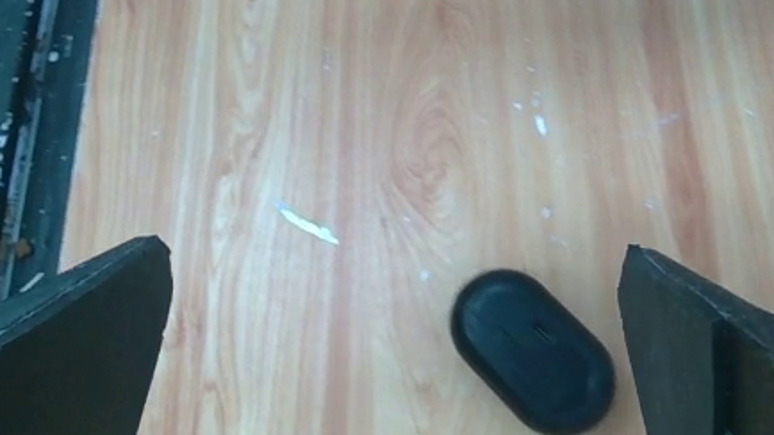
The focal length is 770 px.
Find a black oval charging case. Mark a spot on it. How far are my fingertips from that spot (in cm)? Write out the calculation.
Where the fingertips would meet: at (391, 264), depth ≈ 14.9 cm
Black oval charging case: at (532, 350), depth ≈ 26.7 cm
Ahead = object depth − fingertip depth = 26.7 − 14.9 = 11.8 cm
Right of the fingertips ≈ 4.4 cm
Down from the fingertips ≈ 4.4 cm
Total distance = √(ahead² + right² + down²) = √(11.8² + 4.4² + 4.4²) = 13.3 cm
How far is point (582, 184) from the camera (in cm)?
30.9
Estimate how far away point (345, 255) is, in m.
0.313
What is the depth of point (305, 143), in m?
0.335
